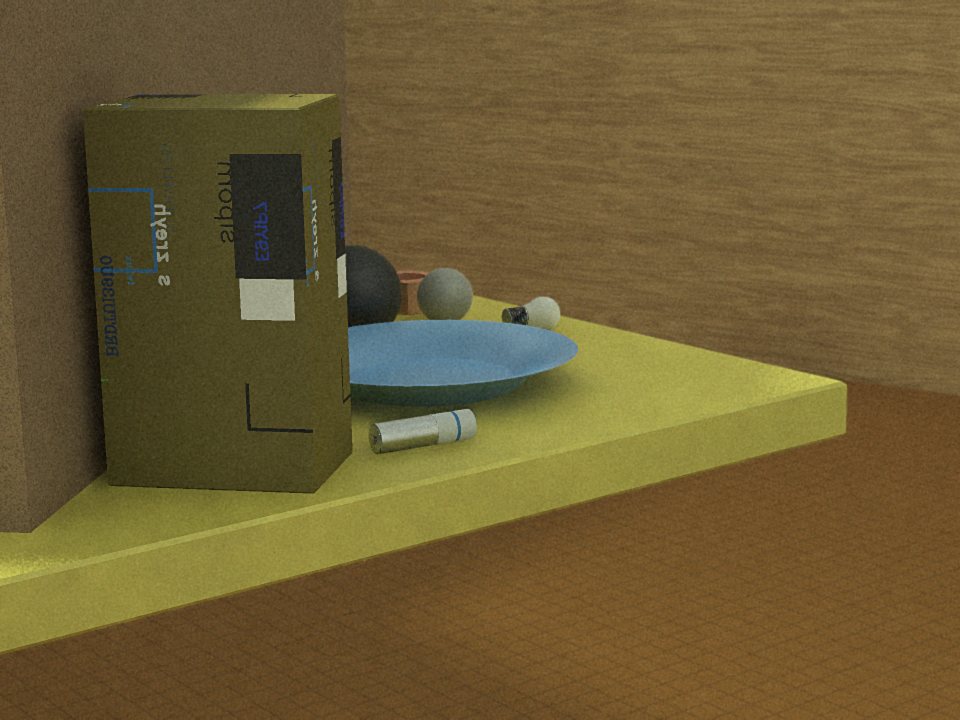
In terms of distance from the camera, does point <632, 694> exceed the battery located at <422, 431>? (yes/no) yes
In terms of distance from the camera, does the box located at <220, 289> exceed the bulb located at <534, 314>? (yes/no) no
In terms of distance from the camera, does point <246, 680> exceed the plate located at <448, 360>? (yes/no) yes
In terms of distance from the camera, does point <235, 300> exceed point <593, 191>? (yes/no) no
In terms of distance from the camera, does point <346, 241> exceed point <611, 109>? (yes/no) no
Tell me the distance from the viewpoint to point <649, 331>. 4.99 m
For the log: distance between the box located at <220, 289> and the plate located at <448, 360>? 0.26 m
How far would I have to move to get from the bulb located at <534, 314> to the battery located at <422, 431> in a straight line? 0.25 m
